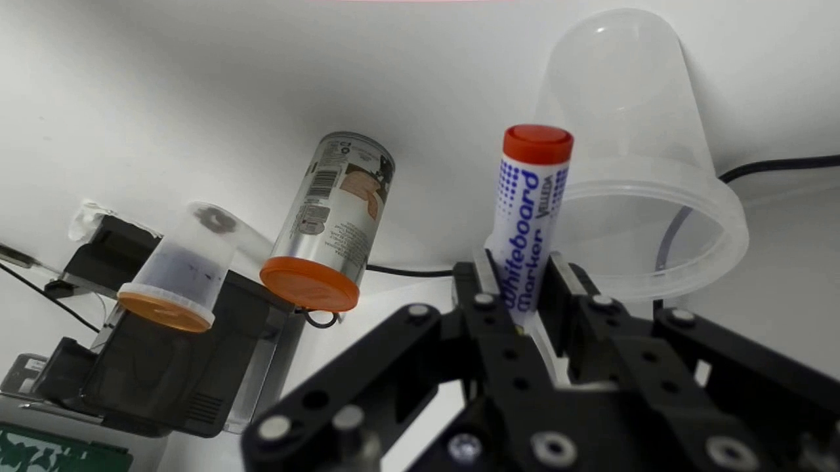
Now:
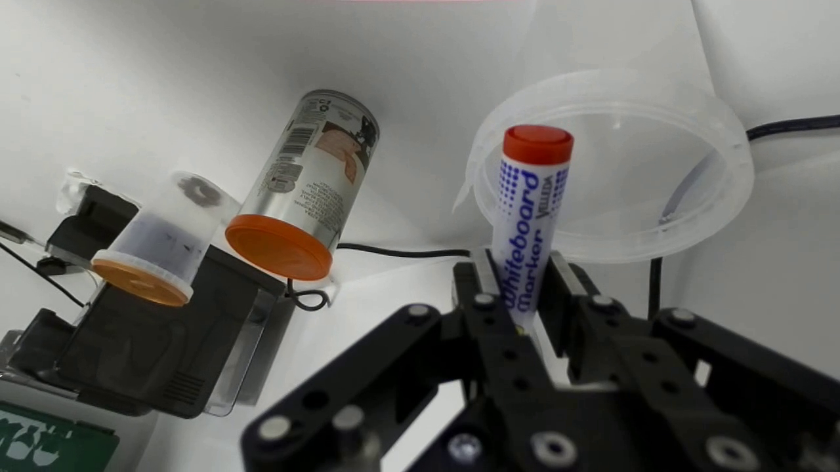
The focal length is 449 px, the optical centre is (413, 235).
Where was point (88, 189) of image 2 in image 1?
[103, 219]
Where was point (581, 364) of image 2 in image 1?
on the gripper
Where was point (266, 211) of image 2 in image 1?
[297, 252]
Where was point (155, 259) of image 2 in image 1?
[179, 290]
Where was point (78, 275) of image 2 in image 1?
[85, 296]
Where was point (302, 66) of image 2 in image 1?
[324, 112]
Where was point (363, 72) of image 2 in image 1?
[381, 117]
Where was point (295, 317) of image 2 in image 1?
[306, 333]
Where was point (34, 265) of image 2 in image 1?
[42, 288]
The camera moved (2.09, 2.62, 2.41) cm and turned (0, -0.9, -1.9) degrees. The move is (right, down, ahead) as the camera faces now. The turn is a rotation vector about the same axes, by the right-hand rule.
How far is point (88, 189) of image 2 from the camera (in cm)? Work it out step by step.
In image 1: (103, 219)
Lens distortion: small
Corrected for the turn = (103, 219) rotated by (0, 0.9, 1.9) degrees = (114, 209)
Disparity in x = 114 − 88 = 26 px
Pixels from centre = 114 − 413 = -299 px
Depth = (focal length × move right − pixels from centre × move ahead) ÷ disparity = (449 × 2.09 − (-299) × 2.41) ÷ 26 = (938.41 − (-720.59)) ÷ 26 = 1659 ÷ 26 = 63.8 cm
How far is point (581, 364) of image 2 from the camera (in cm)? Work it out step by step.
In image 1: it moves with the camera, so can't triangulate
Depth by eye ≈ 12.7 cm
